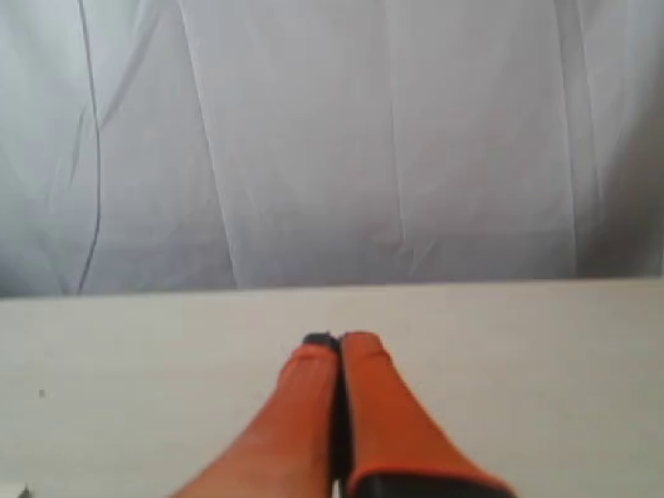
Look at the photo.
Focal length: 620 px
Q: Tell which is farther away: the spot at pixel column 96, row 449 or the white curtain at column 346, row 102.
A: It would be the white curtain at column 346, row 102.
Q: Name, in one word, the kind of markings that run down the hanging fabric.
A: Creases
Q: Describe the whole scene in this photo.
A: A pale, mostly bare tabletop stretches across the lower part of the view, with a greyish-white fabric sheet hanging behind it. Two orange gripper fingers with dark parts reach in from the bottom edge, their tips close together. The image is somewhat blurry.
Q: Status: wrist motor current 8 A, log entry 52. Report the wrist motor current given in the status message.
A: It is 8 A.
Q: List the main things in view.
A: An orange gripper, a pale tabletop and a hanging greyish-white sheet are in view.
